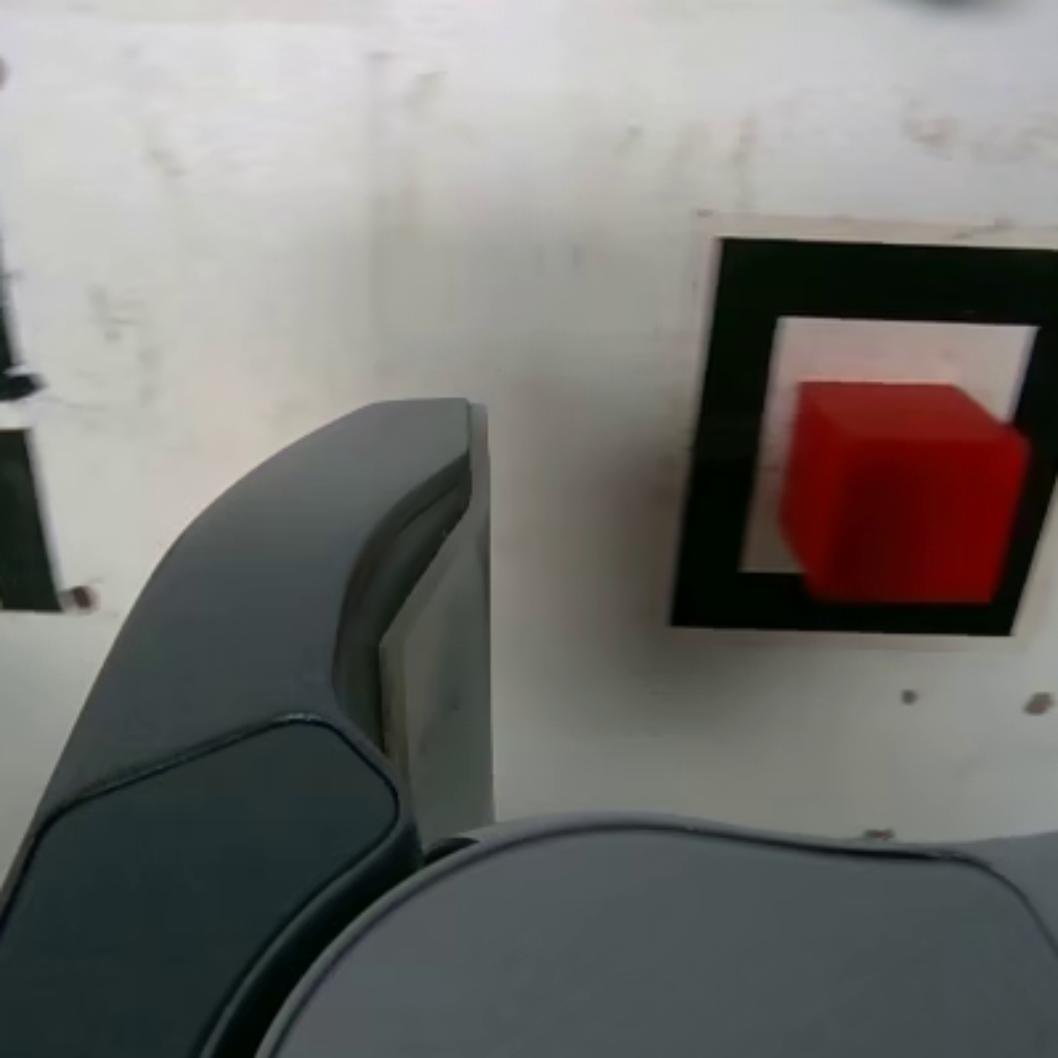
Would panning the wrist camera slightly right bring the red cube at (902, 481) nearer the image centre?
yes
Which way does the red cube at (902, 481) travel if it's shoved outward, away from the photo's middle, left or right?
right
